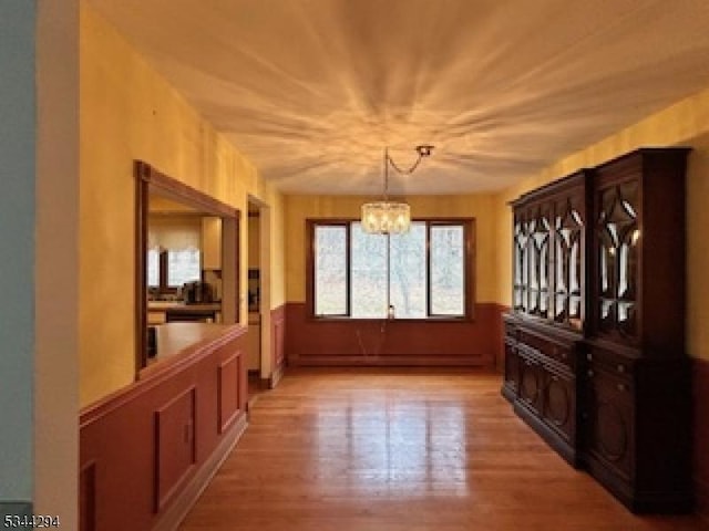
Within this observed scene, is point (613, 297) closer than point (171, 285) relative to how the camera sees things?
Yes

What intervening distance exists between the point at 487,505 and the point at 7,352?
3.38m

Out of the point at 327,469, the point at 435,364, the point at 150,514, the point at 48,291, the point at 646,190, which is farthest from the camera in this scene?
the point at 435,364

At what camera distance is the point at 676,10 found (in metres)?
2.30

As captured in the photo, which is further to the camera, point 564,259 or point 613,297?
point 564,259

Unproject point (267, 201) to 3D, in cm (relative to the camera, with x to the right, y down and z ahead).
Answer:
(-101, -74, 682)

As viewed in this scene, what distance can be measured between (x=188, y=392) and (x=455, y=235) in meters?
5.62

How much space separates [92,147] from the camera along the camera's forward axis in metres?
2.30

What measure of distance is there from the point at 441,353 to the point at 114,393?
20.8 ft

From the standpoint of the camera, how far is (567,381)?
4430 mm

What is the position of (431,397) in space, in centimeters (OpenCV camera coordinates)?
(84, 145, 647)

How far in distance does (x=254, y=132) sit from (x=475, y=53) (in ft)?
6.64

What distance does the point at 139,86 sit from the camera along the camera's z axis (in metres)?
2.79

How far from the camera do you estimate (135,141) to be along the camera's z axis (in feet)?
9.08

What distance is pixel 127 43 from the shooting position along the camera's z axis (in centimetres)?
261

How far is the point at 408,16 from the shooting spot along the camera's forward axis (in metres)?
2.36

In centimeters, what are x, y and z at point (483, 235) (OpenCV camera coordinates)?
(185, -44, 843)

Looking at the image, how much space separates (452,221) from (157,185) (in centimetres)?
593

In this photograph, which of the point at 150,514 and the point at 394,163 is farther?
the point at 394,163

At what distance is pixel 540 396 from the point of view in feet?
16.6

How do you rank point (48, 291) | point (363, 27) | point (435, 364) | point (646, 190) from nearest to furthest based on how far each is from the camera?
point (48, 291) < point (363, 27) < point (646, 190) < point (435, 364)

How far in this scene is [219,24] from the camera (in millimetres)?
2412

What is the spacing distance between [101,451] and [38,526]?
1746mm
